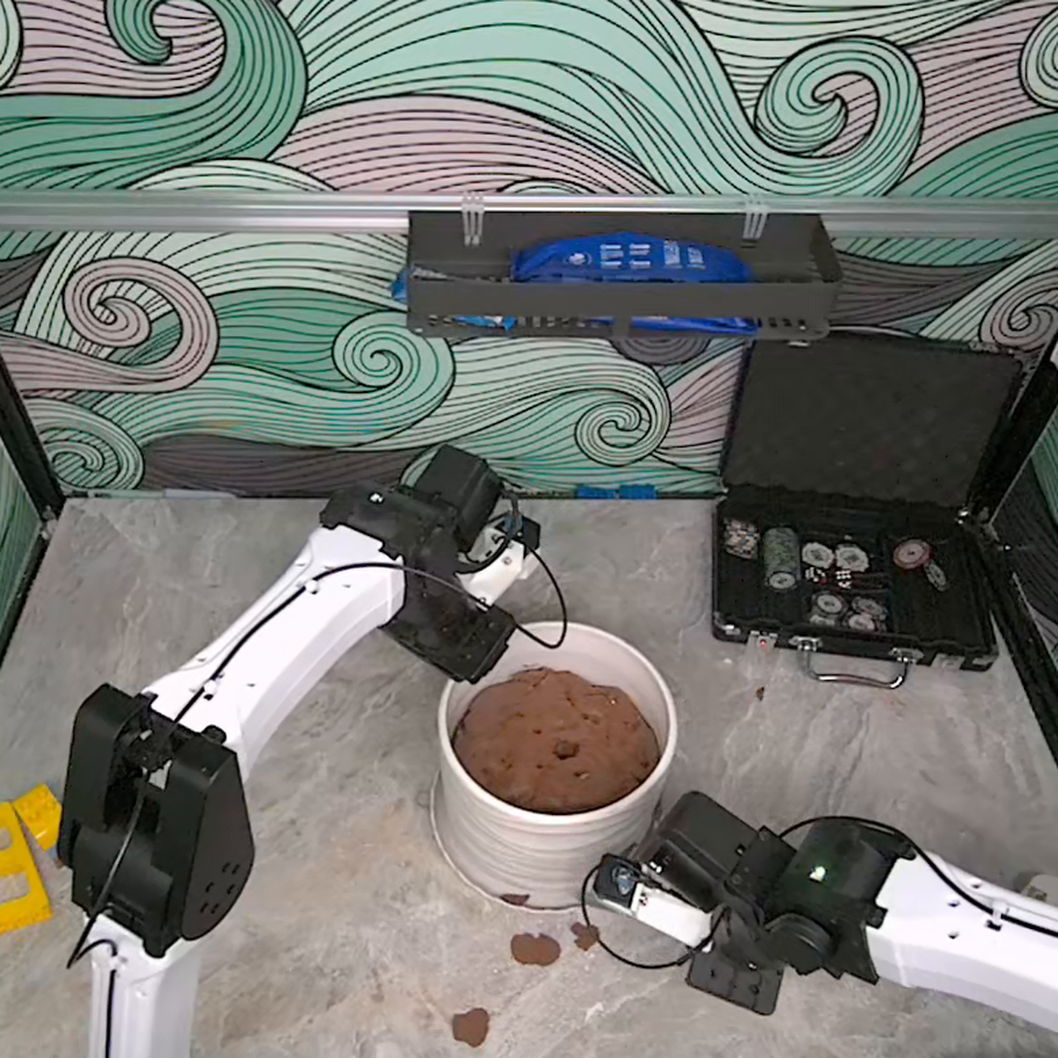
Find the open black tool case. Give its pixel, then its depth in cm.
(847, 537), 118.5 cm
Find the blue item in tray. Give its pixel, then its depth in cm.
(583, 258), 94.4 cm
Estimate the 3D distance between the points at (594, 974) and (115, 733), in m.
0.53
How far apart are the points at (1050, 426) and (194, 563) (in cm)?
101.6
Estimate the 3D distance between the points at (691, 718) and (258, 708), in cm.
60.5
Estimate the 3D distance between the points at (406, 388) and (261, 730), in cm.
68.9
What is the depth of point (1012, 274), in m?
1.04
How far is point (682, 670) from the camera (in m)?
1.08
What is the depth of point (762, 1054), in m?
0.82
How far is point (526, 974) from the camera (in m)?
0.86
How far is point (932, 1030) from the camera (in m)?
0.83
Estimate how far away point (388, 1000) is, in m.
0.85
